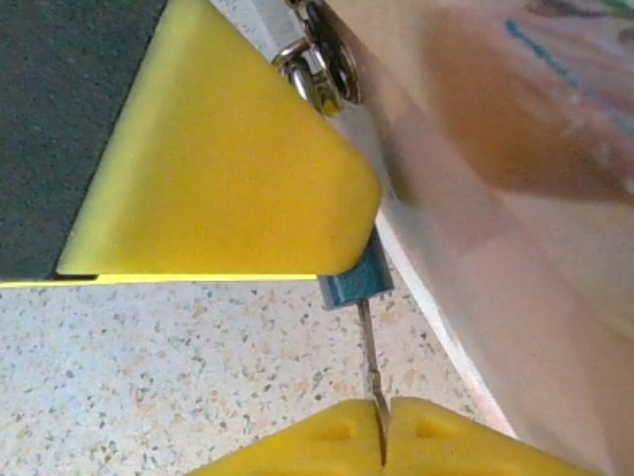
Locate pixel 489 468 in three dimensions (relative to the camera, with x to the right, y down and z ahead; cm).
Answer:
(2.0, 2.6, 7.2)

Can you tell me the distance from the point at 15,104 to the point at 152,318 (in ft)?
0.608

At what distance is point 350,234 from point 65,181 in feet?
0.123

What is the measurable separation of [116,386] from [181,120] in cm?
19.0

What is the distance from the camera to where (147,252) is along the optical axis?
0.074 meters

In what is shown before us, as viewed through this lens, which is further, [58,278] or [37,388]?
[37,388]

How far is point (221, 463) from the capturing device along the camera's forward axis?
0.075 m

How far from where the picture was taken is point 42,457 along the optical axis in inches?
9.54

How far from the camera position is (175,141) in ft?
0.239

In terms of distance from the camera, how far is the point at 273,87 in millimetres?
78

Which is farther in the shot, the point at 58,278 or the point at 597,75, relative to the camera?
the point at 58,278

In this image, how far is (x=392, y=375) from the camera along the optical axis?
7.56 inches

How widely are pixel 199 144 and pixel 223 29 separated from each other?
14 mm

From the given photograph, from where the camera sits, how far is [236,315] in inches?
9.05

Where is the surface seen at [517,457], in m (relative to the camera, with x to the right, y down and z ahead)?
(0.023, 0.025, 0.072)

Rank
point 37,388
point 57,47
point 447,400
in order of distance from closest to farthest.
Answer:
point 57,47
point 447,400
point 37,388

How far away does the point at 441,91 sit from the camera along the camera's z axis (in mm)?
66
